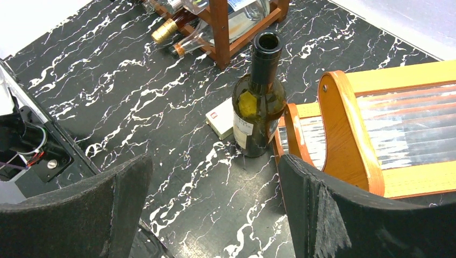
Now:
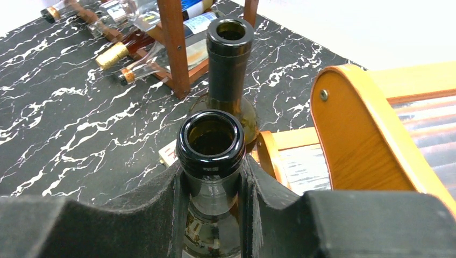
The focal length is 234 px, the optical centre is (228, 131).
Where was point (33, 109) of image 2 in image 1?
[107, 78]
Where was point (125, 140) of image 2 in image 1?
[177, 104]
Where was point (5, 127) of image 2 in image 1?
[89, 92]
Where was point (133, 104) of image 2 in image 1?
[182, 74]
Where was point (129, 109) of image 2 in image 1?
[180, 78]
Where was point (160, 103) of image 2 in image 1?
[205, 73]
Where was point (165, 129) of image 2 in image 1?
[209, 96]
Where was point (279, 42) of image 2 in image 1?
[314, 12]
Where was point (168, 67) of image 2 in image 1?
[212, 42]
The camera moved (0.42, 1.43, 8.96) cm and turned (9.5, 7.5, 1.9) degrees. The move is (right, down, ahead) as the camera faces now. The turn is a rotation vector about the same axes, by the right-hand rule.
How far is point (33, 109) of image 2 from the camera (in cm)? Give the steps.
In image 1: (107, 78)
Lens distortion: small
Without the rotation = (107, 78) rotated by (-9.5, -7.5, -1.9) degrees = (67, 120)
Shift in x = 67 - 33 = 34 px
Pixels from centre = 67 - 228 = -161 px
Depth = (focal length * move right - pixels from centre * move ahead) / shift = (234 * 0.42 - (-161) * 8.96) / 34 = (98.28 - (-1442.56)) / 34 = 1540.84 / 34 = 45.3 cm
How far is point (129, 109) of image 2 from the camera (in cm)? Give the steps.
In image 1: (180, 78)
Lens distortion: small
Without the rotation = (180, 78) rotated by (-9.5, -7.5, -1.9) degrees = (147, 119)
Shift in x = 147 - 129 = 18 px
Pixels from centre = 147 - 228 = -81 px
Depth = (focal length * move right - pixels from centre * move ahead) / shift = (234 * 0.42 - (-81) * 8.96) / 18 = (98.28 - (-725.76)) / 18 = 824.04 / 18 = 45.8 cm
